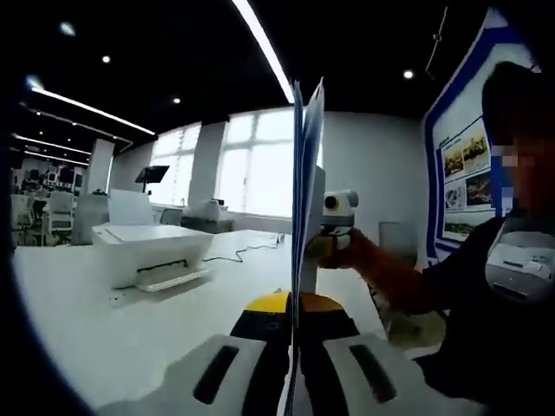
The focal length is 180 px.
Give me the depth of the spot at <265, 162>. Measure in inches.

Somewhere near 110.1 in.

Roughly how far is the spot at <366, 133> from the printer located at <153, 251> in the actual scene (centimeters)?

My estimate is 286.8 cm.

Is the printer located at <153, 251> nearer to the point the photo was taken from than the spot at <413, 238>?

yep

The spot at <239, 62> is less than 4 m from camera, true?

yep

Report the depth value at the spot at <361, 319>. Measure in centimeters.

Close to 37.6 cm.

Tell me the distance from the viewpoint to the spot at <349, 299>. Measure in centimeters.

About 50.4 cm.

